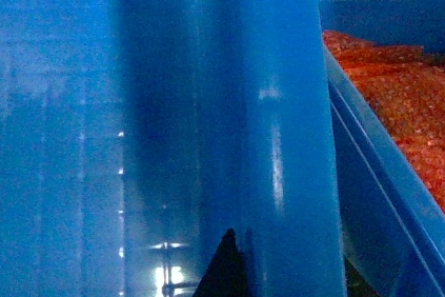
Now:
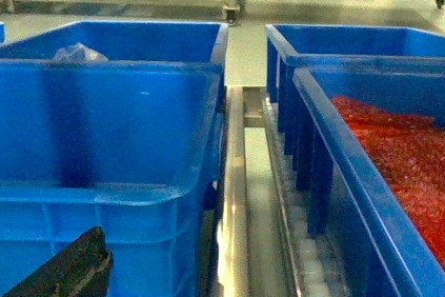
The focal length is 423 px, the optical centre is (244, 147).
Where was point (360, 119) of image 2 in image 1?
[349, 55]
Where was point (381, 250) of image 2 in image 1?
[429, 264]
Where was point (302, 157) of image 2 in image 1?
hidden
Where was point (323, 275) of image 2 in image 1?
hidden
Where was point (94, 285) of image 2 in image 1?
on the gripper
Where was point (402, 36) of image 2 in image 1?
out of view
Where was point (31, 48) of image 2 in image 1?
out of view
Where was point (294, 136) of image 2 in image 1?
hidden
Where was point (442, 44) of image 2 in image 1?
out of view
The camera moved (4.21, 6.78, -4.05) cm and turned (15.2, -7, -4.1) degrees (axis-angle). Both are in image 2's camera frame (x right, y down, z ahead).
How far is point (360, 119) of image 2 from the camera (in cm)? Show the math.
Same point in image 1: (349, 55)
Lens distortion: small
With the camera's turn undone = (349, 55) rotated by (-15.2, 7, 4.1) degrees = (406, 177)
Disparity in y = 177 - 119 = 58 px
Pixels from centre = 177 - 147 = 30 px
Depth = (focal length · move down - pixels from centre · move ahead) / disparity = (423 · 6.78 - 30 · (-4.05)) / 58 = (2867.94 - (-121.5)) / 58 = 2989.44 / 58 = 51.5 cm
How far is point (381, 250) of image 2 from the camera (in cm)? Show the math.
Same point in image 1: (429, 264)
Lens distortion: small
With the camera's turn undone = (429, 264) rotated by (-15.2, 7, 4.1) degrees = (509, 430)
Disparity in y = 430 - 250 = 180 px
Pixels from centre = 430 - 147 = 283 px
Depth = (focal length · move down - pixels from centre · move ahead) / disparity = (423 · 6.78 - 283 · (-4.05)) / 180 = (2867.94 - (-1146.15)) / 180 = 4014.09 / 180 = 22.3 cm
